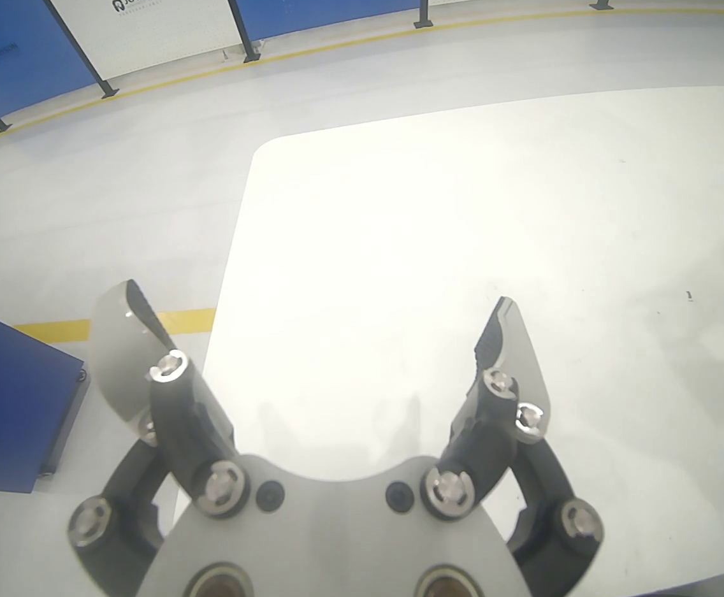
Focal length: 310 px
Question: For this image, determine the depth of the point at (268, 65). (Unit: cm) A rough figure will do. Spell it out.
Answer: Two hundred thirty-four centimetres

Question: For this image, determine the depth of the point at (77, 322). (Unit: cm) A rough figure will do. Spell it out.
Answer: One hundred twenty centimetres

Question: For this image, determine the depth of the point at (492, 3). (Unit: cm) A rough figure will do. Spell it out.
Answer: Two hundred thirty-nine centimetres

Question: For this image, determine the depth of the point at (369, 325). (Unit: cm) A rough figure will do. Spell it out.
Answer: Thirty-one centimetres

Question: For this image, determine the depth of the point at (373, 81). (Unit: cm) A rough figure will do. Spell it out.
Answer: One hundred ninety-seven centimetres

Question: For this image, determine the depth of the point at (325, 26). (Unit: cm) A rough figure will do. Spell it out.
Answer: Two hundred forty-three centimetres

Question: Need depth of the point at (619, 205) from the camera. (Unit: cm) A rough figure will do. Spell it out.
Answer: Thirty-six centimetres

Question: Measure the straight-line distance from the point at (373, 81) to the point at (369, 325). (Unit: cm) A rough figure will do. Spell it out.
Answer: Two hundred twenty-two centimetres

